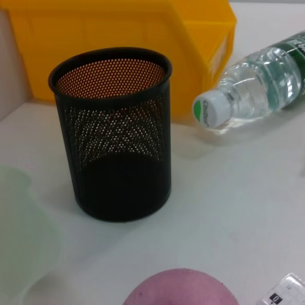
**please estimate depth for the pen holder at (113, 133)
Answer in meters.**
Approximately 0.249 m.

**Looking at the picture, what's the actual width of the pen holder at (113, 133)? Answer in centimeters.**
I'd estimate 7.6 cm.

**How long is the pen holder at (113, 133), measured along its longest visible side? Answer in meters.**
0.130 m, roughly.

